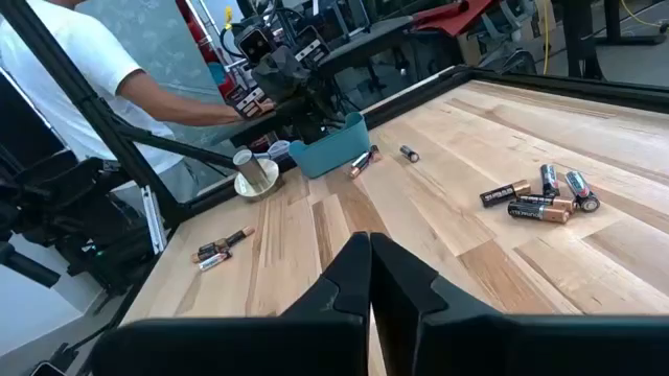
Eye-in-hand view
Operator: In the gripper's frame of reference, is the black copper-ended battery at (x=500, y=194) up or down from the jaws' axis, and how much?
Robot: 7.4 cm down
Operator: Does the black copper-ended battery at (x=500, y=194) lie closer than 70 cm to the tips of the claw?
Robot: yes
